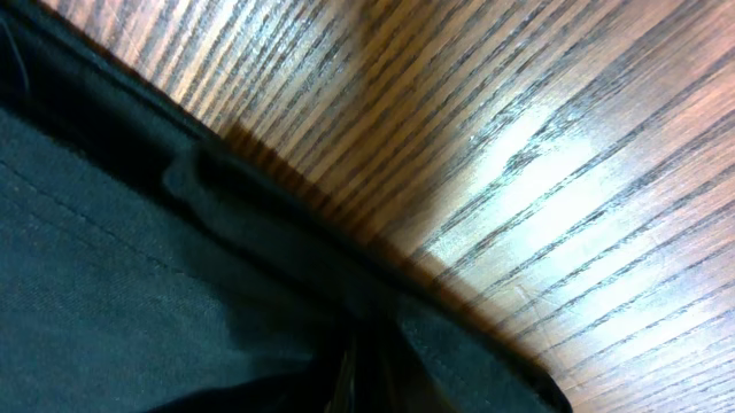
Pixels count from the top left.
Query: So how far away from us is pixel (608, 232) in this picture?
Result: Roughly 8.3 centimeters from the viewpoint.
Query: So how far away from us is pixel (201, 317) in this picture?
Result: Roughly 9.8 centimeters from the viewpoint.
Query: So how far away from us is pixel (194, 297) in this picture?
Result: Roughly 9.5 centimeters from the viewpoint.
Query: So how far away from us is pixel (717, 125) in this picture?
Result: Roughly 6.9 centimeters from the viewpoint.
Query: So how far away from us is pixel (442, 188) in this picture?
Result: Roughly 7.9 centimeters from the viewpoint.
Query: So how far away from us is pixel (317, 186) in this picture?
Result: Roughly 8.0 centimeters from the viewpoint.
